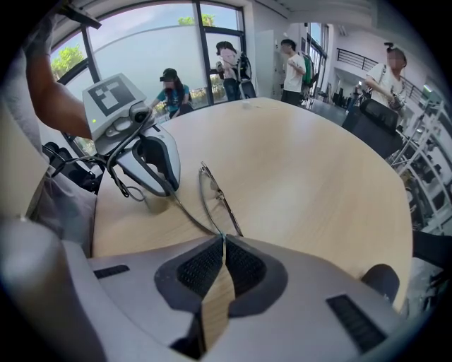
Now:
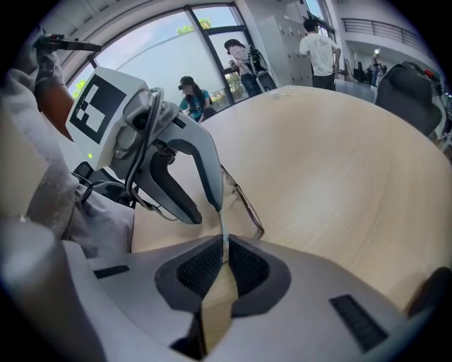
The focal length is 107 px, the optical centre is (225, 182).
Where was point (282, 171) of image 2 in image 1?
[227, 170]
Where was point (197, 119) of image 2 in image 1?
[172, 113]
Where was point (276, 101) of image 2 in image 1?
[244, 110]
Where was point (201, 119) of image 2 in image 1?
[176, 114]
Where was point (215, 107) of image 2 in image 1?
[193, 104]
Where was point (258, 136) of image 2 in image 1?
[217, 140]
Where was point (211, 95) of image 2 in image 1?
[192, 91]
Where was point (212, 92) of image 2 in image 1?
[194, 89]
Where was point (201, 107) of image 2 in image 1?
[179, 101]
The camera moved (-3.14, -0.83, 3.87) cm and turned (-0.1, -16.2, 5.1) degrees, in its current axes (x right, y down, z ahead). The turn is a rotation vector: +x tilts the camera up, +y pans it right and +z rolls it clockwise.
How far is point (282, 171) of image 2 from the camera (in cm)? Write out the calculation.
Match in image 1: (227, 170)
Lens distortion: too large to triangulate
Estimated depth ≈ 15.6 cm
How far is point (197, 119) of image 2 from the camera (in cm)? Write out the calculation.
Match in image 1: (172, 113)
Lens distortion: too large to triangulate
Estimated depth ≈ 145.2 cm
